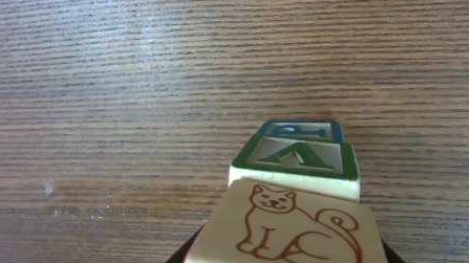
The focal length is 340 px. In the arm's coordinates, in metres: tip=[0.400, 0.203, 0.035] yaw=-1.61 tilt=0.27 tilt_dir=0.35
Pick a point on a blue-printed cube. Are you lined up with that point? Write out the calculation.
Blue-printed cube: pixel (302, 128)
Where the gripper would land: (297, 176)
Gap right in the image ≈ 0.002 m
Gap up in the image ≈ 0.023 m
Image right, in the arm's axes = (cos(yaw), sin(yaw)) = (cos(-1.61), sin(-1.61)) = (-0.039, -0.999)
Image up, in the arm's axes = (-sin(yaw), cos(yaw)) = (0.999, -0.039)
Move = gap right × image right + gap up × image up = 0.002 × (-0.039, -0.999) + 0.023 × (0.999, -0.039) = (0.023, -0.003) m
Goal = tip + move = (0.400, 0.203) + (0.023, -0.003) = (0.423, 0.200) m
Distance to move = √(0.023² + (-0.003)²) = 0.023 m
Lined up (within 0.02 m)? 0.023 ≥ 0.02, so no
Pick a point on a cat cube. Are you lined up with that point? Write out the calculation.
Cat cube: pixel (289, 231)
Where the gripper would land: (297, 176)
Gap right in the image ≈ 0.003 m
Gap up in the image ≈ 0.015 m (measured in the arm's xy plane; from this camera angle, the point appears below the landing spot)
Image right, in the arm's axes = (cos(yaw), sin(yaw)) = (cos(-1.61), sin(-1.61)) = (-0.039, -0.999)
Image up, in the arm's axes = (-sin(yaw), cos(yaw)) = (0.999, -0.039)
Move = gap right × image right + gap up × image up = 0.003 × (-0.039, -0.999) + 0.015 × (0.999, -0.039) = (0.015, -0.004) m
Goal = tip + move = (0.400, 0.203) + (0.015, -0.004) = (0.415, 0.199) m
Distance to move = √(0.015² + (-0.004)²) = 0.016 m
Lined up (within 0.02 m)? 0.016 < 0.02, so yes
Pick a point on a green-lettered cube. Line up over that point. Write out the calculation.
Green-lettered cube: pixel (295, 155)
Where the gripper would land: (297, 176)
Gap right in the image ≈ 0.002 m
Gap up in the image ≈ 0.021 m
Image right, in the arm's axes = (cos(yaw), sin(yaw)) = (cos(-1.61), sin(-1.61)) = (-0.039, -0.999)
Image up, in the arm's axes = (-sin(yaw), cos(yaw)) = (0.999, -0.039)
Move = gap right × image right + gap up × image up = 0.002 × (-0.039, -0.999) + 0.021 × (0.999, -0.039) = (0.021, -0.003) m
Goal = tip + move = (0.400, 0.203) + (0.021, -0.003) = (0.421, 0.200) m
Distance to move = √(0.021² + (-0.003)²) = 0.021 m
Lined up before moving (within 0.02 m)? 0.021 ≥ 0.02, so no
